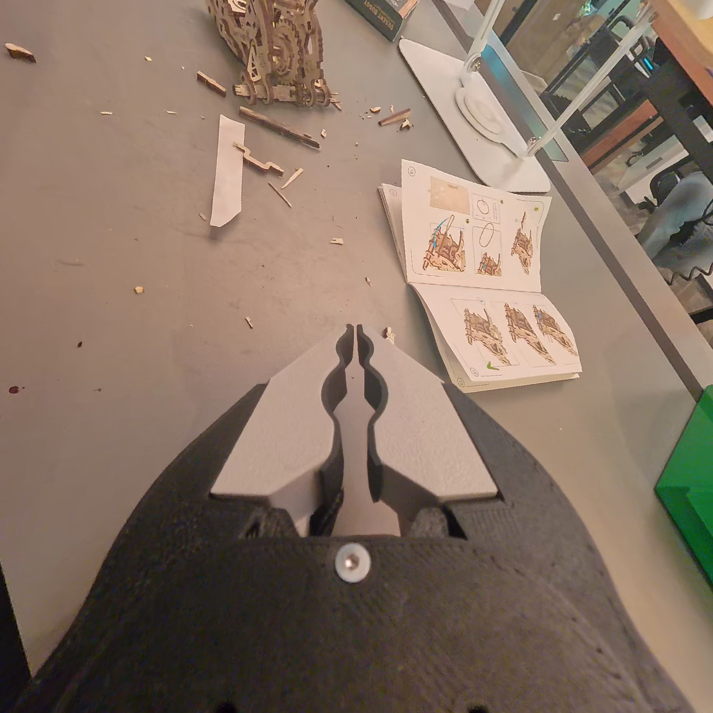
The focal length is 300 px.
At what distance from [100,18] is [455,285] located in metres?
0.281

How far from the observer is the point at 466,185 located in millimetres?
244

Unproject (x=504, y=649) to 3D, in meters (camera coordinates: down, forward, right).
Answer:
(0.040, 0.041, 0.020)

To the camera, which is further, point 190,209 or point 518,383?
point 518,383

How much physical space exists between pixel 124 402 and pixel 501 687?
13.9 cm

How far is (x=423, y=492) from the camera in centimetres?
6.5

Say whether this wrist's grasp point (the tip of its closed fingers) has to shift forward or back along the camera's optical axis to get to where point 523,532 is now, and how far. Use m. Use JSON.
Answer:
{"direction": "back", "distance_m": 0.095}

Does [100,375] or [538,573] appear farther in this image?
[100,375]

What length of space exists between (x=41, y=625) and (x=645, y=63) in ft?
6.966

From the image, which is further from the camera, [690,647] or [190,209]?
[690,647]

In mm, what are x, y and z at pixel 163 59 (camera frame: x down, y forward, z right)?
(-188, 189, -122)

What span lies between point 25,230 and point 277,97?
0.595 ft

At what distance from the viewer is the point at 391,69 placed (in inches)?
12.80

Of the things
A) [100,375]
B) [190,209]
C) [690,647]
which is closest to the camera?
[100,375]

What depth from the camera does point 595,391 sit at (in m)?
0.276

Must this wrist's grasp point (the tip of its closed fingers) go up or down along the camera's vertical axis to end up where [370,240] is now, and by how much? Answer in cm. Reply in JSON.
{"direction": "up", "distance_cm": 6.9}

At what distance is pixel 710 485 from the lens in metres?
0.226

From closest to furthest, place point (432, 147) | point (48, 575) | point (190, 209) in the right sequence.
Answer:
point (48, 575)
point (190, 209)
point (432, 147)

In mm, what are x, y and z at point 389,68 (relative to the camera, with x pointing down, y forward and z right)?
(-310, 322, 35)

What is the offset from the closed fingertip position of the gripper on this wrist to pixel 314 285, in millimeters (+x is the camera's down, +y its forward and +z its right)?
(-28, 27, -26)

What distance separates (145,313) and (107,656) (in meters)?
0.127

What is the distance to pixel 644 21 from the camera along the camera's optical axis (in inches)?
9.68

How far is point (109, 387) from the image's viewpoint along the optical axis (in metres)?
0.119

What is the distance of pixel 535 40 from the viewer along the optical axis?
277.5 cm

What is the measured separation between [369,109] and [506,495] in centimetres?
33.5

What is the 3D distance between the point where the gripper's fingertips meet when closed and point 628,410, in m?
0.304

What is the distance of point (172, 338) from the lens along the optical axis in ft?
0.443
